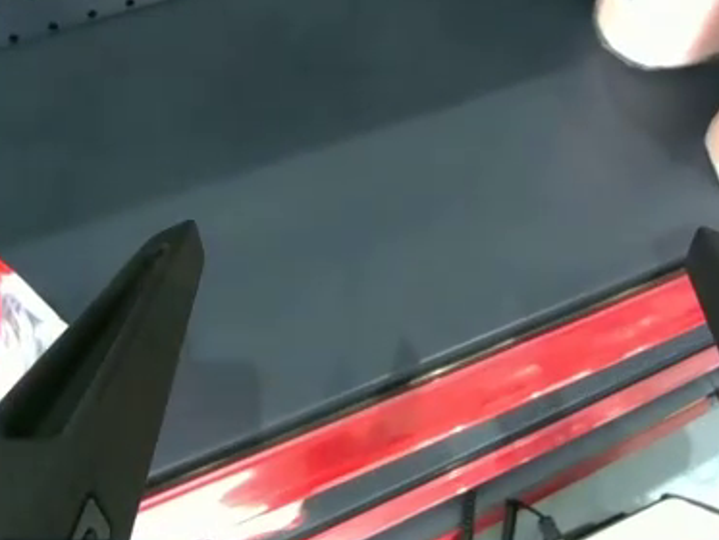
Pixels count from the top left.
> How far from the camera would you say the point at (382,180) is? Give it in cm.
About 36.4 cm from the camera.
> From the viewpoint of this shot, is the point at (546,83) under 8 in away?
No
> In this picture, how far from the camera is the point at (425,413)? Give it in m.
Approximately 0.316 m.
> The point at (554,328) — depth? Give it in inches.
Somewhere near 12.6 in.
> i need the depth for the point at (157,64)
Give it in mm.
The depth is 411 mm.
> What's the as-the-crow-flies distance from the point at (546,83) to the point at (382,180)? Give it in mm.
The distance is about 124 mm.
